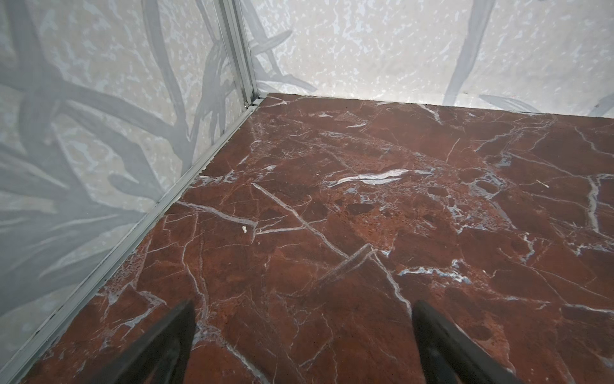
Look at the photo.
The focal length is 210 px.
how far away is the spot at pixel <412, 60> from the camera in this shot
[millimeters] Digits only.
362
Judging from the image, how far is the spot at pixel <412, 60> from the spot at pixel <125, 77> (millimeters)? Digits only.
418
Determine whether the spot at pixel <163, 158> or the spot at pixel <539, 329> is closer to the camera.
spot at pixel <539, 329>
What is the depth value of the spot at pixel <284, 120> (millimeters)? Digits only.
361
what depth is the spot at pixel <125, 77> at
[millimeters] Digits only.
260
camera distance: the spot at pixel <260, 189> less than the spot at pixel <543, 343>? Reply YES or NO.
NO.
